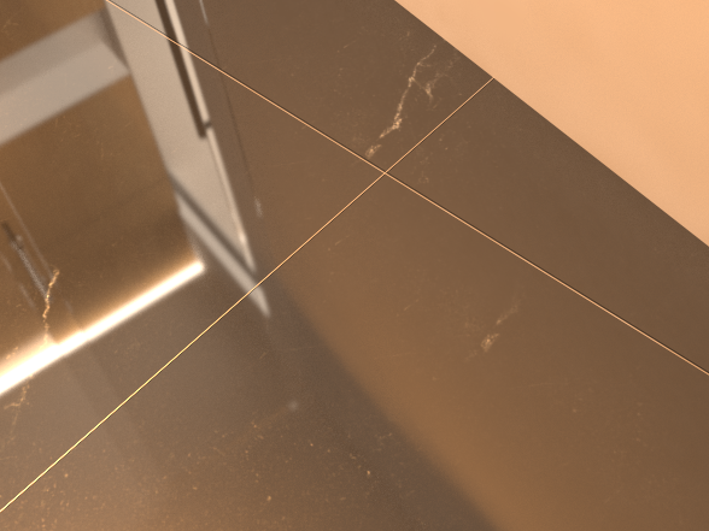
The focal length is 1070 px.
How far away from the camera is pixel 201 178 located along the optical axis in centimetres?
216

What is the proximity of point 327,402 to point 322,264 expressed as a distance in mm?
298

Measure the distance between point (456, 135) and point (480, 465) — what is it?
733 mm

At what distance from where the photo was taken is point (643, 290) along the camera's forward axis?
189 cm

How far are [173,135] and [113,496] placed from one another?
2.70 ft

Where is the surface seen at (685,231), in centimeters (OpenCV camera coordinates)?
(60, -6, 196)

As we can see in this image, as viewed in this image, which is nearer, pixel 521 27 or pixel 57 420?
pixel 57 420

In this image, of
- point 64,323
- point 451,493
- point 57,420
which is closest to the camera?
point 451,493

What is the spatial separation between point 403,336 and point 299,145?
0.52m

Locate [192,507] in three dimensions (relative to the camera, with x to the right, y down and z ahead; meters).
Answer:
(-0.26, 0.39, 1.73)

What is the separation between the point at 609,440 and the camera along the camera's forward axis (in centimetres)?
172

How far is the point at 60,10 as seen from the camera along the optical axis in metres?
2.54

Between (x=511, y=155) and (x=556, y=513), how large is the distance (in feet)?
2.48

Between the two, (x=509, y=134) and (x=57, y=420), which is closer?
(x=57, y=420)

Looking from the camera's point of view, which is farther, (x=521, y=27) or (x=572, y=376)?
(x=521, y=27)

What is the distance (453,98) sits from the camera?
7.30 ft

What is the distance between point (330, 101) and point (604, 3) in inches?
25.9

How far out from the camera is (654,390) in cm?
177

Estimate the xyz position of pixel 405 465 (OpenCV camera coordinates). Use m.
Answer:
(0.08, 0.33, 1.73)

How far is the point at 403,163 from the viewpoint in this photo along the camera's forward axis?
213 centimetres

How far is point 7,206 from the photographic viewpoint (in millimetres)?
2176

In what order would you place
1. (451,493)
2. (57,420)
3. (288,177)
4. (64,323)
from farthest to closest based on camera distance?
(288,177), (64,323), (57,420), (451,493)

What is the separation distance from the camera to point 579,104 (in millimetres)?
2032
